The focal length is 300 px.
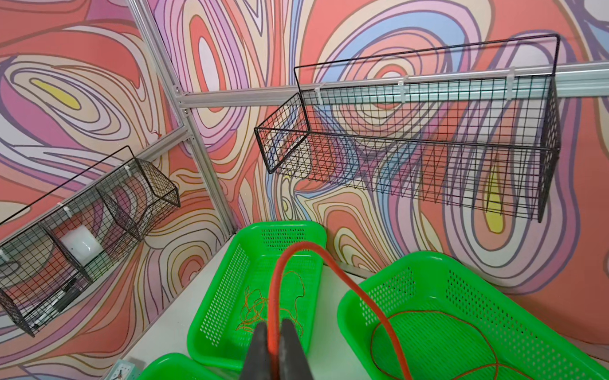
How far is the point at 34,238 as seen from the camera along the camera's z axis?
1.870 ft

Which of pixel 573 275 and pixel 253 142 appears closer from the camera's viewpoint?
pixel 573 275

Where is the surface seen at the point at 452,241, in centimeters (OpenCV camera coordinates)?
(28.9, 9.2, 64.1)

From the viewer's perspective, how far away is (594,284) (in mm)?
547

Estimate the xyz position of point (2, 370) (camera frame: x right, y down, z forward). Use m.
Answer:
(-0.637, 0.358, 0.585)

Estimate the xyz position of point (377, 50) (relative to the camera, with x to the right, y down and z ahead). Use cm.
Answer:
(12.1, -22.5, 51.0)

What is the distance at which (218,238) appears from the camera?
1035 millimetres

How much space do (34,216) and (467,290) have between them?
2.940 ft

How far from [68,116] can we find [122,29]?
245mm

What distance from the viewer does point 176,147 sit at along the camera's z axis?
84.8 cm

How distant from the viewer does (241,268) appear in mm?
830

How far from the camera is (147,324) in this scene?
850 mm

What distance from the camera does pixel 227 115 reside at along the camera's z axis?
2.562ft

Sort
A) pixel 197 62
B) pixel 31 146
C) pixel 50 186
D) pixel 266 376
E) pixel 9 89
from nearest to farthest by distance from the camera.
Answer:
1. pixel 266 376
2. pixel 9 89
3. pixel 31 146
4. pixel 50 186
5. pixel 197 62

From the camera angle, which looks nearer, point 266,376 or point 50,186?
point 266,376

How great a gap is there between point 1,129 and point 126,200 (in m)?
0.289

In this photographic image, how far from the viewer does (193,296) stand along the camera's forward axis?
2.781ft

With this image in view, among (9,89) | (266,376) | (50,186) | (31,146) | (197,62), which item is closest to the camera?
(266,376)

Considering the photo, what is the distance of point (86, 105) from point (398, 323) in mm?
831

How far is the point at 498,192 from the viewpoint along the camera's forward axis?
21.42 inches

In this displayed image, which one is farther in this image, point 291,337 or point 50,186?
point 50,186

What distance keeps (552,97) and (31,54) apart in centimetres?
87.4

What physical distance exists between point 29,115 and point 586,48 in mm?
925
